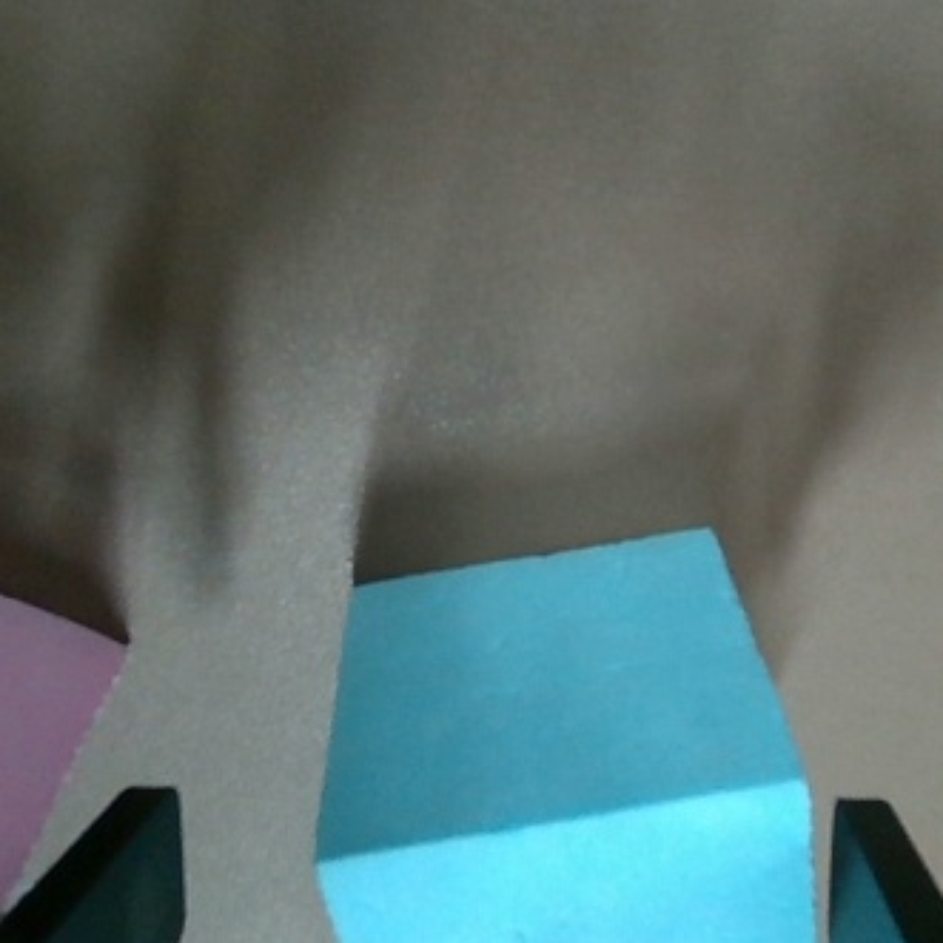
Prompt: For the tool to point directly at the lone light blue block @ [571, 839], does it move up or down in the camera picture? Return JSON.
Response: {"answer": "up"}

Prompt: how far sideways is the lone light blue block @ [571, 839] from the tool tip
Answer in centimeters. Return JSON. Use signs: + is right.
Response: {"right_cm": 0.9}

